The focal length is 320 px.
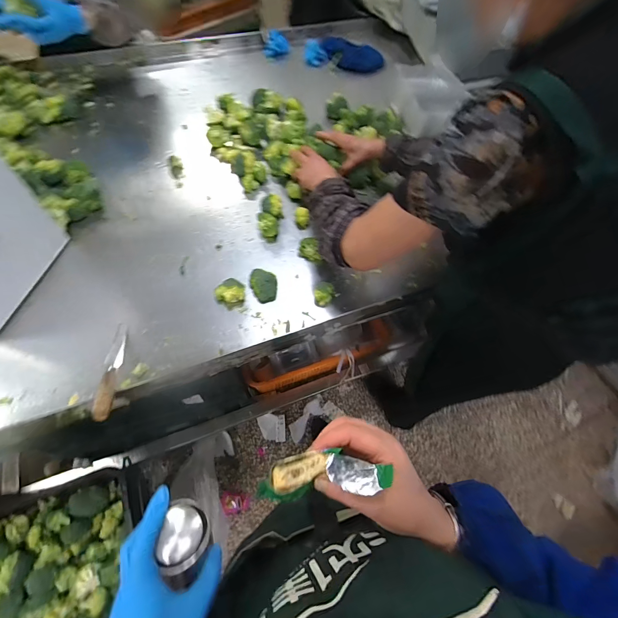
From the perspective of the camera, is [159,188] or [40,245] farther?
[159,188]

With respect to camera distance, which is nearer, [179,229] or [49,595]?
[179,229]

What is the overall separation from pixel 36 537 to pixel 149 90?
143.2 centimetres

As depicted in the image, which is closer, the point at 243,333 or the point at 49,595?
the point at 243,333

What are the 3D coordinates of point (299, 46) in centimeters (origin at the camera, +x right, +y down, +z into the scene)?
(-3.3, -94.1, 114.1)

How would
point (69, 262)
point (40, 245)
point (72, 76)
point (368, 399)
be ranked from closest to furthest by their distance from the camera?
point (40, 245), point (69, 262), point (72, 76), point (368, 399)

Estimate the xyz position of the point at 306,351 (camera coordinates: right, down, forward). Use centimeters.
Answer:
(-1.1, 17.3, 129.4)

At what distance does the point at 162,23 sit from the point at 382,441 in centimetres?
221.4

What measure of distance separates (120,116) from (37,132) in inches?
9.01

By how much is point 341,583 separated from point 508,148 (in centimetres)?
46.6

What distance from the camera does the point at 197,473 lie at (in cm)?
114.2

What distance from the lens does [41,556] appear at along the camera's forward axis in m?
0.936

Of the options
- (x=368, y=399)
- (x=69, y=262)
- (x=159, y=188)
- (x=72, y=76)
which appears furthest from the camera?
(x=368, y=399)

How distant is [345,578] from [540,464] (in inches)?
58.79

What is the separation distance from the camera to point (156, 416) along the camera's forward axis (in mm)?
1021

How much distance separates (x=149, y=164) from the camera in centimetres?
86.4

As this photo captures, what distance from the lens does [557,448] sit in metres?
1.356

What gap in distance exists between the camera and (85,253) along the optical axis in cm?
71.1

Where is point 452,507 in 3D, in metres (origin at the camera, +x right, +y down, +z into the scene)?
(0.136, 0.188, 0.300)

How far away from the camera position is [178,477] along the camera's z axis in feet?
3.782

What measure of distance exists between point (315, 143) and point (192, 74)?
590mm

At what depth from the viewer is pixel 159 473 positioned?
50.30 inches

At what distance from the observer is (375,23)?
1225 mm
